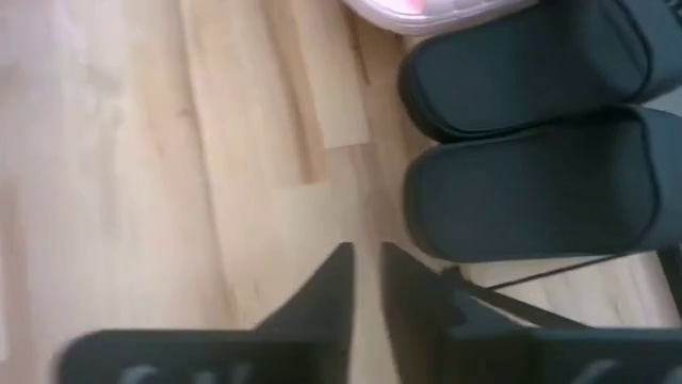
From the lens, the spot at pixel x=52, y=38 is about 265 mm away.
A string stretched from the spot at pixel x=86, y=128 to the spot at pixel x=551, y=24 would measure 358 mm.
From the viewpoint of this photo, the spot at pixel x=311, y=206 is 276 mm away.
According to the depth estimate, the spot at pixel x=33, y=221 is 239 mm from the camera.
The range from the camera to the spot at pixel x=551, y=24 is 260 mm.
